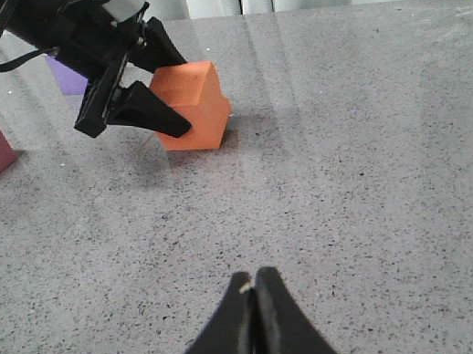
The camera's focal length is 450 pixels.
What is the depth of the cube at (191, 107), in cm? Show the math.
True size ≈ 8.4 cm
Edges: (185, 63), (198, 150)
Size in the image = sqrt((198 - 185)^2 + (150 - 63)^2) = 88 px
Distance = focal length * true size / size in the image = 450 * 8.4 / 88 = 43.0 cm
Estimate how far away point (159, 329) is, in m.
0.284
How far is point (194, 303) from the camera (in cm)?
29.4
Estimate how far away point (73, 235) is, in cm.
38.4
